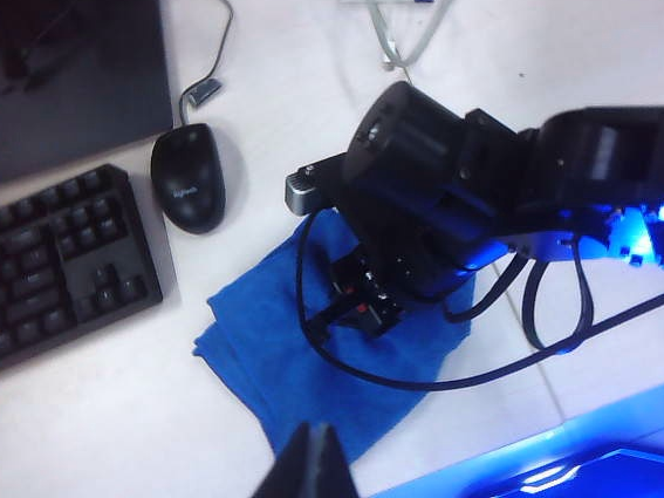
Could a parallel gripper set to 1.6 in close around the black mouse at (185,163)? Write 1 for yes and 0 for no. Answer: 0
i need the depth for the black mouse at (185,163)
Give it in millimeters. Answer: About 478 mm from the camera.
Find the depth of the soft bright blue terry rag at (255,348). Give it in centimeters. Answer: Roughly 42.1 cm from the viewpoint.
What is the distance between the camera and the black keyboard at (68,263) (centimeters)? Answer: About 45.9 cm.
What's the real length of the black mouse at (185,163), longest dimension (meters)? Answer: About 0.104 m.
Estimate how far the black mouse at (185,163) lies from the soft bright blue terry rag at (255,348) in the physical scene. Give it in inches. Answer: 7.1 in
